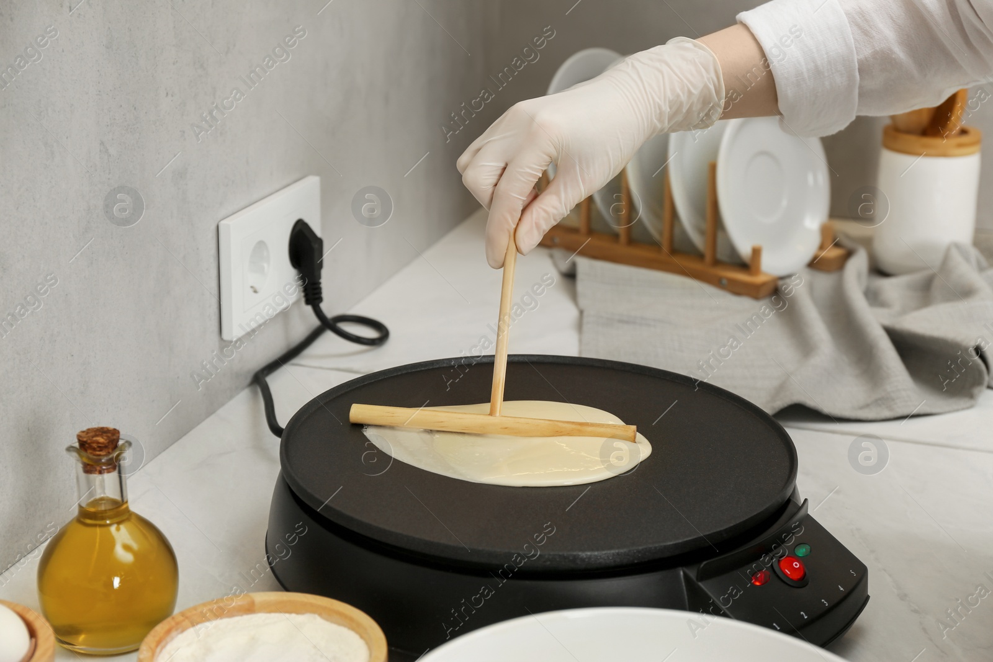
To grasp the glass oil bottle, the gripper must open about 89 mm.
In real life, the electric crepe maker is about 401 mm long.
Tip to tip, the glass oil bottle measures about 149 mm.
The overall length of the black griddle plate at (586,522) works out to 359 mm.
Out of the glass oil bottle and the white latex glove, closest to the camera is the glass oil bottle.
